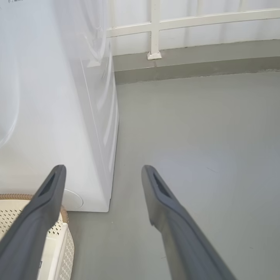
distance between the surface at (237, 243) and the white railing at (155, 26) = 0.84 m
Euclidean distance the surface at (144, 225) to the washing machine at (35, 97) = 0.36 m
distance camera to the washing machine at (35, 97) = 0.23 m
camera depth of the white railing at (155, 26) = 0.86 m
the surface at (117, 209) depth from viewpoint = 0.47 m
